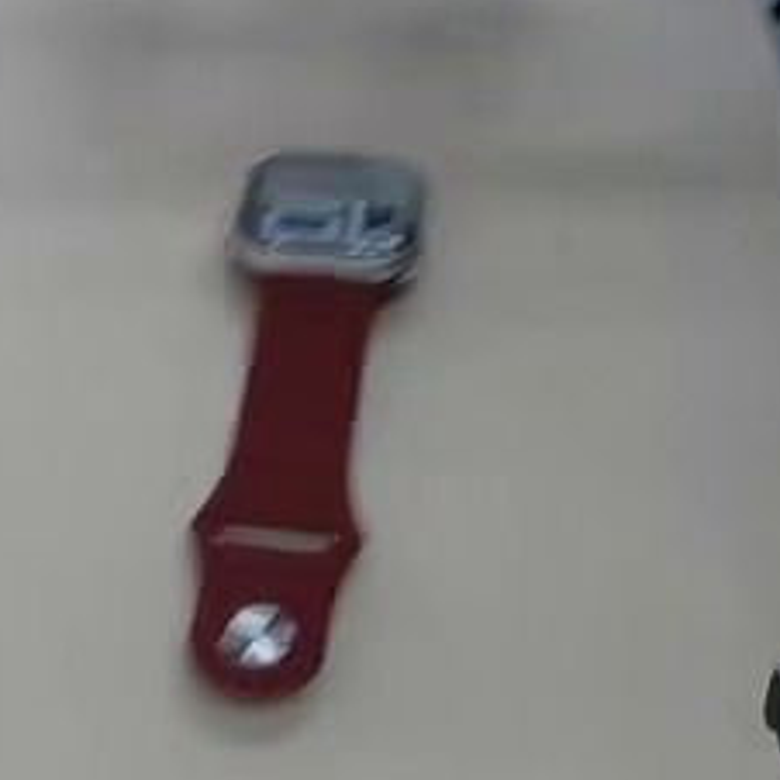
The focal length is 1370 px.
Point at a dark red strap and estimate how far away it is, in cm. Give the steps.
Location: (274, 526)
Endpoints: (217, 481), (351, 497)
Size in the image = √((351 − 217)² + (497 − 481)²) = 135 px
Physical size ≈ 2.1 cm
Depth = focal length × physical size ÷ size in the image = 1370 × 2.1 ÷ 135 = 21.3 cm
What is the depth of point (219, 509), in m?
0.21
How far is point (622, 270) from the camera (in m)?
0.26
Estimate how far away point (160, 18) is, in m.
0.32
